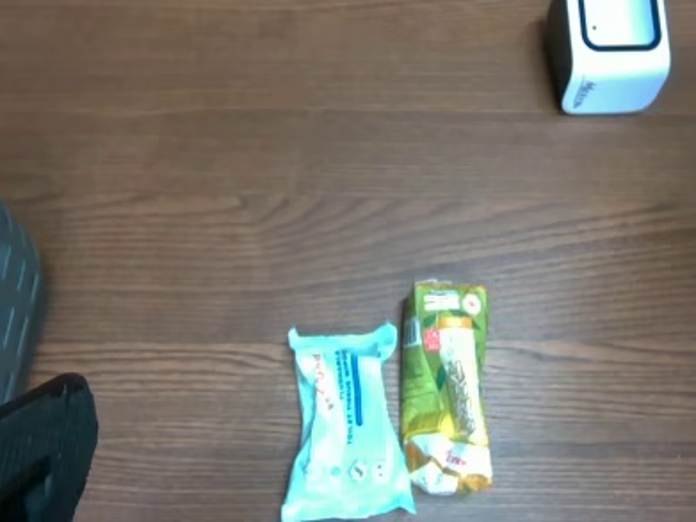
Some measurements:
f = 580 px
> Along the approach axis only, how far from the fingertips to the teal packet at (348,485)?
17.9 cm
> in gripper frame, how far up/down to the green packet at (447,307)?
down: 16.8 cm
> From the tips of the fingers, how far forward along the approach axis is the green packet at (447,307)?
25.6 cm
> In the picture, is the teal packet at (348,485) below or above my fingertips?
below
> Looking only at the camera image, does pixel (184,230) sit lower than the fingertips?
no
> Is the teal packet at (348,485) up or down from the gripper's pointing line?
down
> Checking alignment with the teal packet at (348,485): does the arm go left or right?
left
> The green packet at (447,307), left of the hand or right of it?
right
